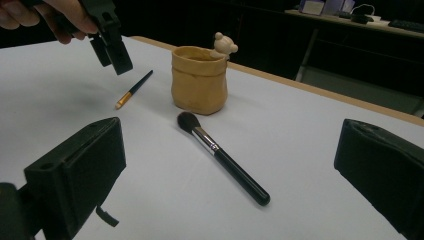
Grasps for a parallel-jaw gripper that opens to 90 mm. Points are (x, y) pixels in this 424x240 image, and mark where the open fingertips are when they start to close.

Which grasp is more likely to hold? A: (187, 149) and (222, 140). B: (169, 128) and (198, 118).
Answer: A

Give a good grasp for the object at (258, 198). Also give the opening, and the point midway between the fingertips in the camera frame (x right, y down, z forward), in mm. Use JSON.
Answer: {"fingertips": [[204, 161], [228, 150]], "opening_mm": 33, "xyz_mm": [6, 40, 240]}

